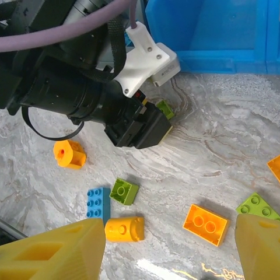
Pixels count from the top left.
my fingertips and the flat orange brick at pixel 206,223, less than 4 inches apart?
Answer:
no
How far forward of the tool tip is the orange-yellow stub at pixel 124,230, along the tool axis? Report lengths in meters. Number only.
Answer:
0.157
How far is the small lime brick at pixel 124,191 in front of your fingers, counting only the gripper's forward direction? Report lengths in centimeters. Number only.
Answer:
20.4
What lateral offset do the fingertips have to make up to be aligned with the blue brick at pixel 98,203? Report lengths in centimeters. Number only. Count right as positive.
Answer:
-10.7
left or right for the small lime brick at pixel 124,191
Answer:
left
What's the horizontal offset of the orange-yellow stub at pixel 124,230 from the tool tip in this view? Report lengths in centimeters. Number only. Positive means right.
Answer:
-5.8
